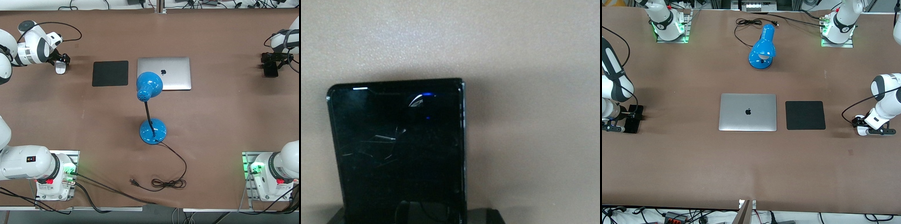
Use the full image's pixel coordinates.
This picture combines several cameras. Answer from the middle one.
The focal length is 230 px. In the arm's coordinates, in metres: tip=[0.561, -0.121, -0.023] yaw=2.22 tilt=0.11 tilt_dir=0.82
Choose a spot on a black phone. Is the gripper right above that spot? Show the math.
Black phone: pixel (398, 154)
Spot straight below the gripper: (422, 214)
Error right in the image ~ -0.011 m
Error up in the image ~ 0.056 m
Image right, in the arm's axes = (cos(yaw), sin(yaw)) = (cos(2.22), sin(2.22)) = (-0.605, 0.797)
Image up, in the arm's axes = (-sin(yaw), cos(yaw)) = (-0.797, -0.605)
Move = error right * image right + error up * image up = -0.011 * (-0.605, 0.797) + 0.056 * (-0.797, -0.605) = (-0.038, -0.043) m
Goal = tip + move = (0.561, -0.121) + (-0.038, -0.043) = (0.523, -0.164) m
Length of the move = sqrt((-0.038)**2 + (-0.043)**2) = 0.057 m
Lined up (within 0.02 m)? 0.057 >= 0.02, so no
